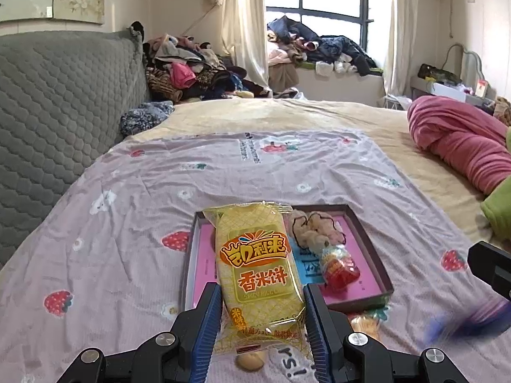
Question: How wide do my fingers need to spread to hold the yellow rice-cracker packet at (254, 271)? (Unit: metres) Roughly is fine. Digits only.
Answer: 0.04

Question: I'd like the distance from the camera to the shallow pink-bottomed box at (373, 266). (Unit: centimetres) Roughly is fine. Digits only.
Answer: 41

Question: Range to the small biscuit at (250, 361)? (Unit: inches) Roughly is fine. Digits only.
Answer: 11

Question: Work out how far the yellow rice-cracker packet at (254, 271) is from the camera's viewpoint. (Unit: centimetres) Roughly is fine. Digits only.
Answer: 12

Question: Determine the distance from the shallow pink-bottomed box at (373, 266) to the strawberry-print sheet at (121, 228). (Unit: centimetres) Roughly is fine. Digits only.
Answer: 49

